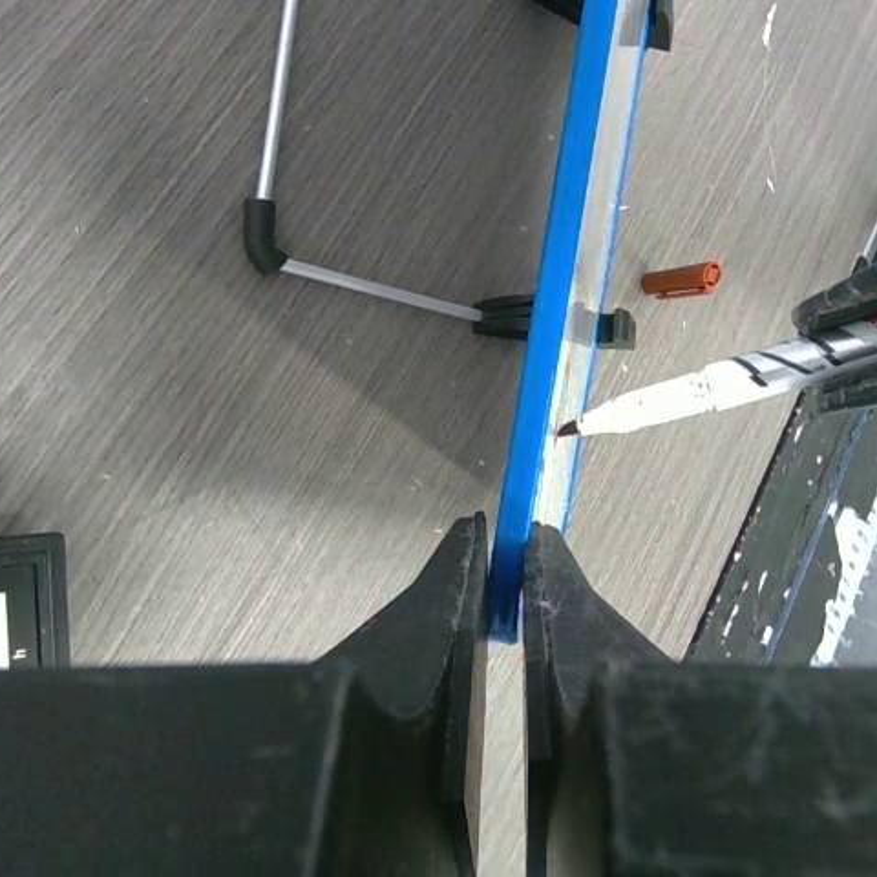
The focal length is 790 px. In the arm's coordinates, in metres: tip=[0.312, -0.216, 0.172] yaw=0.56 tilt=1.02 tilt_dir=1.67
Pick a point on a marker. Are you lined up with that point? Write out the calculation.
Marker: pixel (779, 369)
Going straight down, the gripper lands at: (239, 492)
Error right in the picture ~ 0.048 m
Error up in the picture ~ 0.032 m
Picture right, in the arm's axes = (cos(yaw), sin(yaw)) = (cos(0.56), sin(0.56)) = (0.847, 0.531)
Picture up, in the arm's axes = (-sin(yaw), cos(yaw)) = (-0.531, 0.847)
Move = error right * picture right + error up * picture up = 0.048 * (0.847, 0.531) + 0.032 * (-0.531, 0.847) = (0.024, 0.053) m
Goal = tip + move = (0.312, -0.216) + (0.024, 0.053) = (0.336, -0.163) m
Length of the move = sqrt(0.024**2 + 0.053**2) = 0.058 m
Lined up (within 0.02 m)? 0.058 >= 0.02, so no
